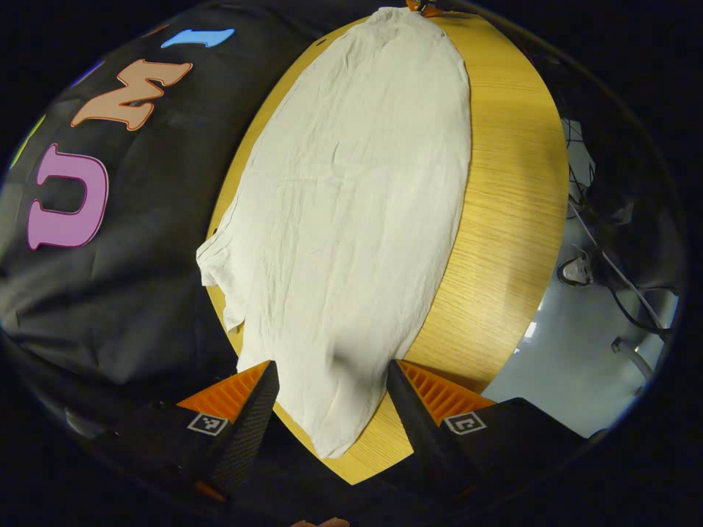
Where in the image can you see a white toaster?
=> Not in this picture.
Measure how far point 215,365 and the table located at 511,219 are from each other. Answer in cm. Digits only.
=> 83.8
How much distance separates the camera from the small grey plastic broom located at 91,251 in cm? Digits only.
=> Not visible.
